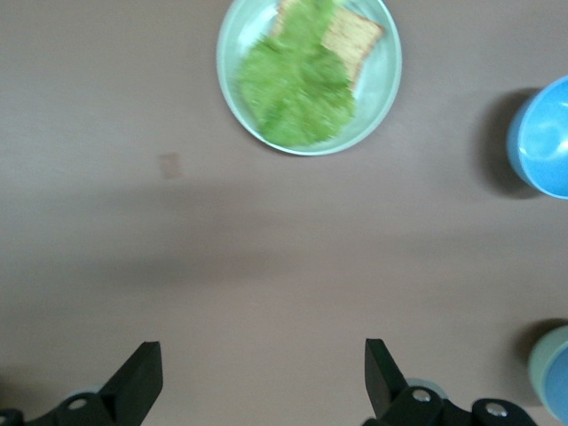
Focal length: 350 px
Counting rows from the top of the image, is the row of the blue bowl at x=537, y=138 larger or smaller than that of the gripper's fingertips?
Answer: smaller
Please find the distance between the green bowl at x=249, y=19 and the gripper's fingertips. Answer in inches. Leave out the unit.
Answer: 14.0
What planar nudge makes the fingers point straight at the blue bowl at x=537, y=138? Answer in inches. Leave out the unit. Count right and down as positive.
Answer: 12.1, -5.3
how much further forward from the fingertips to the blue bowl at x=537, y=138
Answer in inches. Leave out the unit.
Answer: 10.0
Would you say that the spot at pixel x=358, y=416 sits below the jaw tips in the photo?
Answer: yes
